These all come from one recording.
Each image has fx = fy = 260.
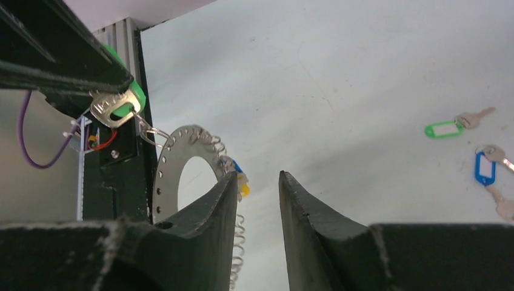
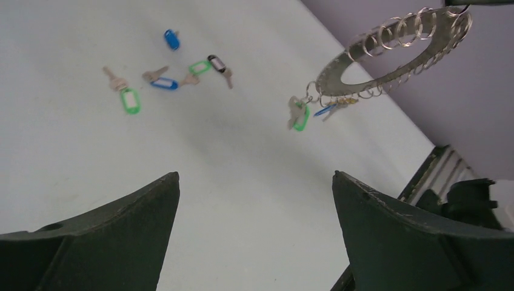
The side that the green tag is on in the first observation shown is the right.
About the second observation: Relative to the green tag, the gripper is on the right.
